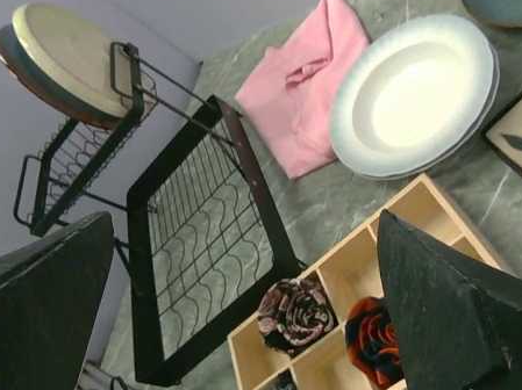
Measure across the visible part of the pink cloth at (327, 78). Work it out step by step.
Physical size ≈ 22.6 cm
Edge pixels: (263, 140), (368, 39)
Apparent size = √((368 − 263)² + (140 − 39)²) = 146 px
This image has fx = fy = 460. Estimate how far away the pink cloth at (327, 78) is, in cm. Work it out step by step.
Depth = focal length × physical size ÷ apparent size = 460 × 22.6 ÷ 146 = 71.2 cm
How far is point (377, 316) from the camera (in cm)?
43.1
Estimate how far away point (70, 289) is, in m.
0.115
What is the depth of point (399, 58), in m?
0.572
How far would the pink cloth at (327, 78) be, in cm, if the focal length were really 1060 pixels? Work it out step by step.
Depth = focal length × physical size ÷ apparent size = 1060 × 22.6 ÷ 146 = 164.1 cm
